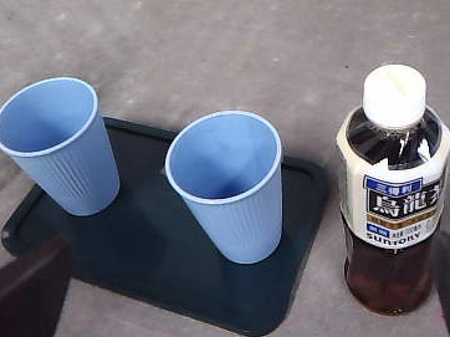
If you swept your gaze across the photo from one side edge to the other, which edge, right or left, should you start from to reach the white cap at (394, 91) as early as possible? right
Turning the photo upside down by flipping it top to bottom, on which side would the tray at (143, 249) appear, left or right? left
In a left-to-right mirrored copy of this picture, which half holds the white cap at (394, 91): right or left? left
